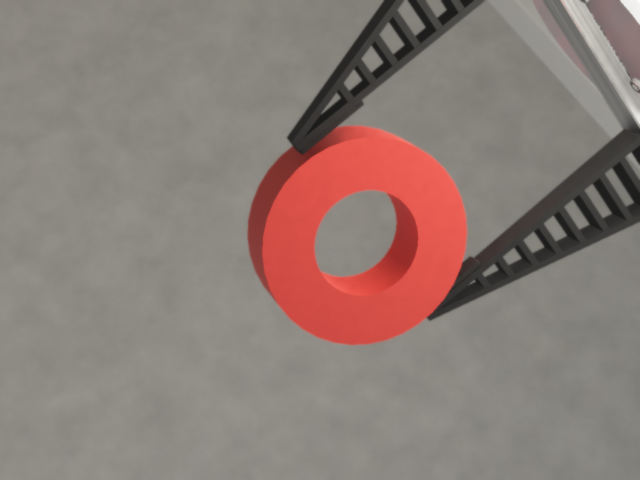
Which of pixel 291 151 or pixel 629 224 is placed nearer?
pixel 291 151

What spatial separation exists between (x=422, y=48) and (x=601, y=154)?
0.241 feet

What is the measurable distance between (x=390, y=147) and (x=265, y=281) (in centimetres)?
5.3

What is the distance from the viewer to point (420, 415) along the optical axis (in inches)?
61.74

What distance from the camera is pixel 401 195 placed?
1.126 feet

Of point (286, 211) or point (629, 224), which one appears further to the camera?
point (629, 224)

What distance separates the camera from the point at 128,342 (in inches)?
63.32

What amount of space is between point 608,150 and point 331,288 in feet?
0.330

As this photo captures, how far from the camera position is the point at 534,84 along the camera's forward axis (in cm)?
184.9

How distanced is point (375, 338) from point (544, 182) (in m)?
1.446

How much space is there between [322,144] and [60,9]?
1650 millimetres

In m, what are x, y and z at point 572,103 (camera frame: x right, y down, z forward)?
(0.393, -0.212, 1.833)

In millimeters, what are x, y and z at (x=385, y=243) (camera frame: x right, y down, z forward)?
(94, 5, 1698)

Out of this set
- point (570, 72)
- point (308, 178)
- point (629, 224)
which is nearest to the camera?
point (308, 178)

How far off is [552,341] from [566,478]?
0.642 feet

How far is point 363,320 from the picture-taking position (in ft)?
1.149

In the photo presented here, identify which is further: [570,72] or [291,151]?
[570,72]

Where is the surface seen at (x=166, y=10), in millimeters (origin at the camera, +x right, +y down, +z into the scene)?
(-248, -370, 1902)

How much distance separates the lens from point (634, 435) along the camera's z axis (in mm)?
1563

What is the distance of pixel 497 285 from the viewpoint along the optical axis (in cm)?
36.7

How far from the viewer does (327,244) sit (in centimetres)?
169.4

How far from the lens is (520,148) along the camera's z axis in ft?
5.866

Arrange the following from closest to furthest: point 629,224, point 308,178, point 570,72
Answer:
point 308,178, point 629,224, point 570,72
